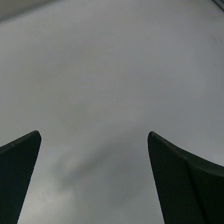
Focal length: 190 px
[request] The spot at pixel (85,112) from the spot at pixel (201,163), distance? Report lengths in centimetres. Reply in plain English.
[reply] As the crow flies, the spot at pixel (85,112) to the spot at pixel (201,163) is 29.3 cm.
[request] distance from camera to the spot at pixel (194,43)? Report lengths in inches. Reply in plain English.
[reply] The depth of the spot at pixel (194,43) is 18.6 in.
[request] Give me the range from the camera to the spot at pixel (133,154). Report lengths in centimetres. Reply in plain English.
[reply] Looking through the camera, the spot at pixel (133,154) is about 35.4 cm away.
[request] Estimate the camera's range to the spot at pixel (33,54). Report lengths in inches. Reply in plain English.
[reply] In camera coordinates, the spot at pixel (33,54) has a depth of 15.2 in.
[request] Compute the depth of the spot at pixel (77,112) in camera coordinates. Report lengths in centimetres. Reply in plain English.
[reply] From the lens, the spot at pixel (77,112) is about 36.1 cm away.
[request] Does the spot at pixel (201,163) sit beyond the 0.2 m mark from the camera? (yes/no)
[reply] no
